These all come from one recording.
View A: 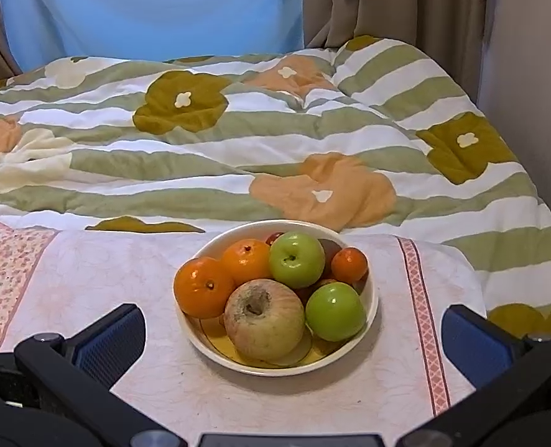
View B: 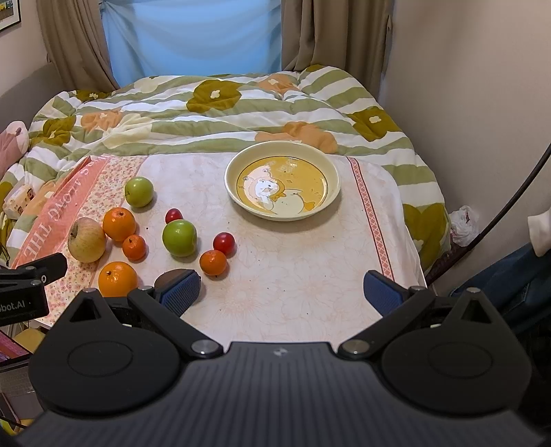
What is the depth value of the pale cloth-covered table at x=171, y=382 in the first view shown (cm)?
41.4 cm
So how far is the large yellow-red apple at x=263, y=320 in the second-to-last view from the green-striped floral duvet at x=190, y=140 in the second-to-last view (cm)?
71.5 cm
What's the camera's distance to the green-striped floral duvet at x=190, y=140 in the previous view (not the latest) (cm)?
102.7 cm
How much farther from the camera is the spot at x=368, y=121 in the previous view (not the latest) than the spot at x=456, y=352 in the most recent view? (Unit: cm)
96.8 cm
